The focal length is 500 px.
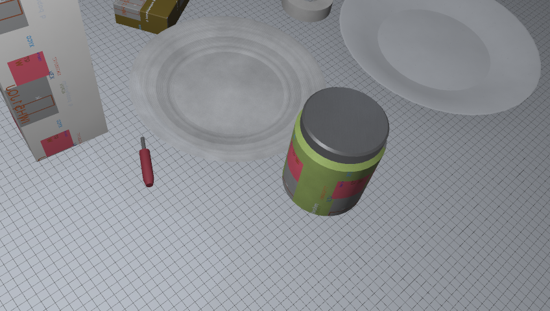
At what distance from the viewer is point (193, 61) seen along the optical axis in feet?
1.939

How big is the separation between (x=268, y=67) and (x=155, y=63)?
0.435ft

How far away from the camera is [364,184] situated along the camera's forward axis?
0.465 meters

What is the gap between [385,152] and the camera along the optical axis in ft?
1.822

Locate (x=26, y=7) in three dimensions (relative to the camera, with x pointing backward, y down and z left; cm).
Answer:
(-36.6, -10.8, 18.1)

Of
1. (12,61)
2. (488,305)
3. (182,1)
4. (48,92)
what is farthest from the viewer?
(182,1)

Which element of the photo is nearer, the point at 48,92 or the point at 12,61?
the point at 12,61

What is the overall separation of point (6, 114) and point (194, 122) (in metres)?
0.193

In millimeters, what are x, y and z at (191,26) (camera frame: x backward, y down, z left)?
(-606, -155, 101)

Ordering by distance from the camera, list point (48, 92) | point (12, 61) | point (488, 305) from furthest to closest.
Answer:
point (488, 305), point (48, 92), point (12, 61)

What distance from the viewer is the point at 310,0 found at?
0.691m

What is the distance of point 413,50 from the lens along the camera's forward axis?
653mm

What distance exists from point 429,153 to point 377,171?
0.230ft

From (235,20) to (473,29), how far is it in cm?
33.1

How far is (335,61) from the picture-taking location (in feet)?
2.063

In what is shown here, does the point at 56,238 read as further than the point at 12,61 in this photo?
Yes

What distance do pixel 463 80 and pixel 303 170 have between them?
29.9 centimetres

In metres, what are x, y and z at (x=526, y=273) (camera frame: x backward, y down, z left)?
(-0.491, 0.116, -0.247)

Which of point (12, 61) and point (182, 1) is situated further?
point (182, 1)

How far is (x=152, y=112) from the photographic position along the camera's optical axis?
527mm

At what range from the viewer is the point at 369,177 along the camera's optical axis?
45.8 centimetres

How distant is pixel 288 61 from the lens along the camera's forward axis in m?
0.601

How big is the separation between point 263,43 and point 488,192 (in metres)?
0.310
